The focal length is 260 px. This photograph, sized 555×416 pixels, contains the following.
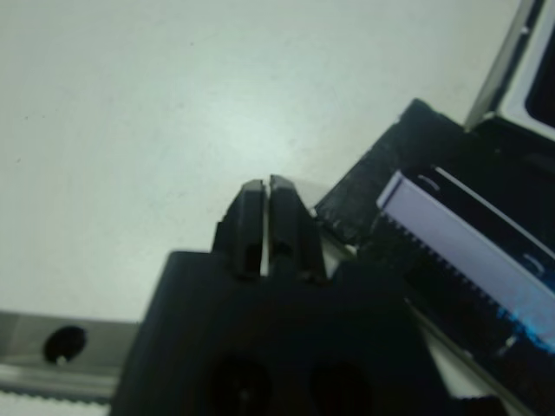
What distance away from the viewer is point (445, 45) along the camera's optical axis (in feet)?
0.363

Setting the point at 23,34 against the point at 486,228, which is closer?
the point at 486,228

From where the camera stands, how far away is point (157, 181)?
0.423ft

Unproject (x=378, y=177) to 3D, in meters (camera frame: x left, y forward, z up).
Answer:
(-0.038, 0.083, 0.010)

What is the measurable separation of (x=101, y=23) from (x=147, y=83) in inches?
2.34

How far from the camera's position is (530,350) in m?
0.066

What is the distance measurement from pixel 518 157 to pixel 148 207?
0.500 feet

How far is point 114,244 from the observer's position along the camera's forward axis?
0.128 m

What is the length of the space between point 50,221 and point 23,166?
4.2 centimetres

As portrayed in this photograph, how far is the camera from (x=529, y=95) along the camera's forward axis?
80 mm

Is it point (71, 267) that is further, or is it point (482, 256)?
point (71, 267)

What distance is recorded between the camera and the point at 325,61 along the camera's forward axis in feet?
0.396

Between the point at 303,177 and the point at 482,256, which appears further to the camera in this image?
the point at 303,177

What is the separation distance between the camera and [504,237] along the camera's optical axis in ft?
0.237

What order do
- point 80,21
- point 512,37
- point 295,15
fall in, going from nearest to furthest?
point 512,37, point 295,15, point 80,21

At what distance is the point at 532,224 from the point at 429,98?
6.4 cm

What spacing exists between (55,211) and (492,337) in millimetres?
193

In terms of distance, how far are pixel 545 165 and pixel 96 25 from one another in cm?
23.3

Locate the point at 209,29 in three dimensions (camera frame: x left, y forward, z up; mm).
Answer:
(28, 137, 96)

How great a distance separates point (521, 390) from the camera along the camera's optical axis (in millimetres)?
65

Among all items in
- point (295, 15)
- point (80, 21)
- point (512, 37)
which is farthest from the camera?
point (80, 21)

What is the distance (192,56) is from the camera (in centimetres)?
13.7

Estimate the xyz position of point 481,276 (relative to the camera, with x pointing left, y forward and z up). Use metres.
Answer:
(-0.063, 0.072, -0.019)
